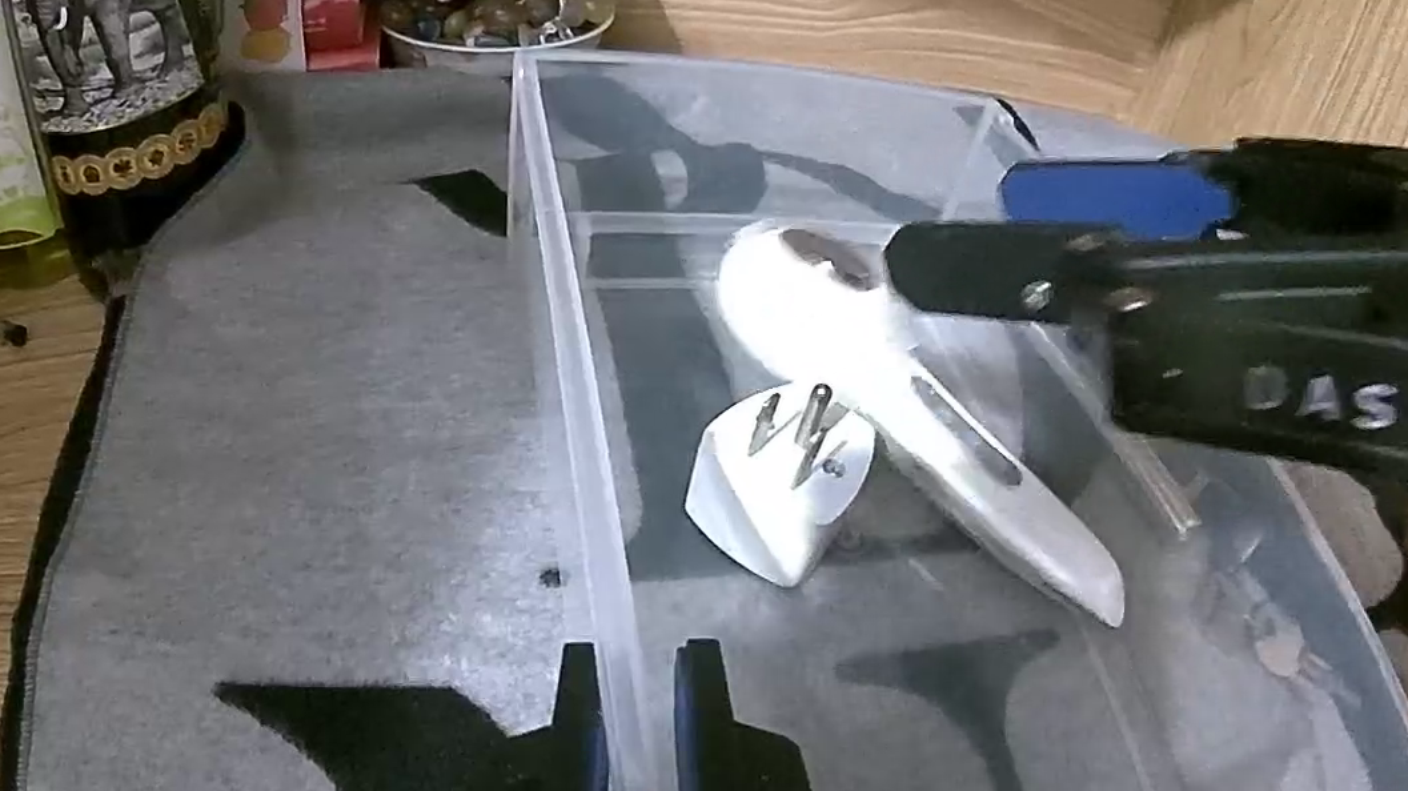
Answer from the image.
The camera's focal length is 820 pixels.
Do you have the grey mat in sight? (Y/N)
Y
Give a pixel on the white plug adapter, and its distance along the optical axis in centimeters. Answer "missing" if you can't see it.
(779, 488), 18.0 centimetres
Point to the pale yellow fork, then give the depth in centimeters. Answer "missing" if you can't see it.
missing
